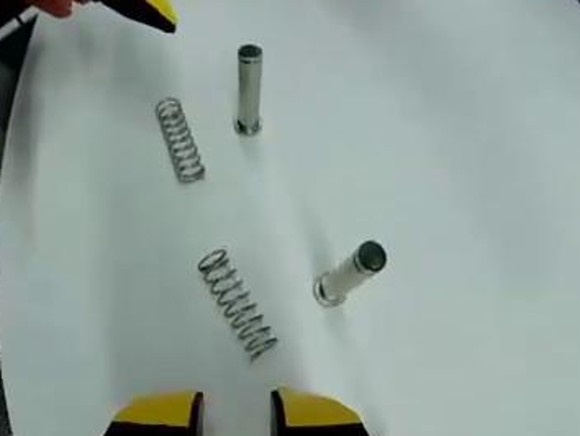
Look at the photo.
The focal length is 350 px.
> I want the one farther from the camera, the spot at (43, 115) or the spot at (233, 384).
the spot at (43, 115)
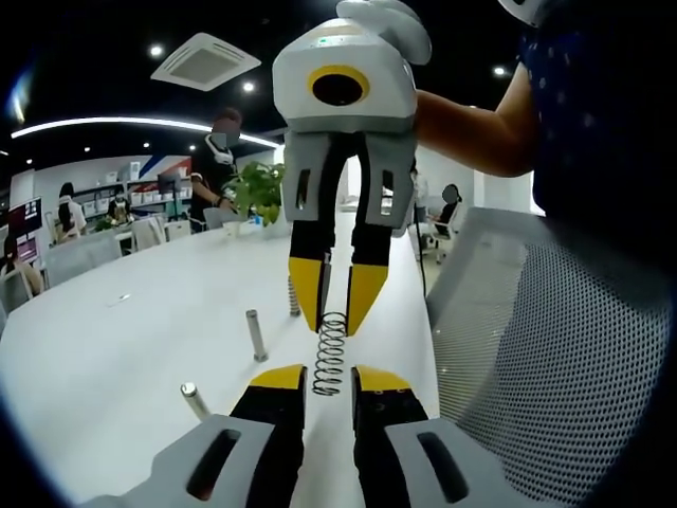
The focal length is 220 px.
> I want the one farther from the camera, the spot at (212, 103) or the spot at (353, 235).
the spot at (212, 103)
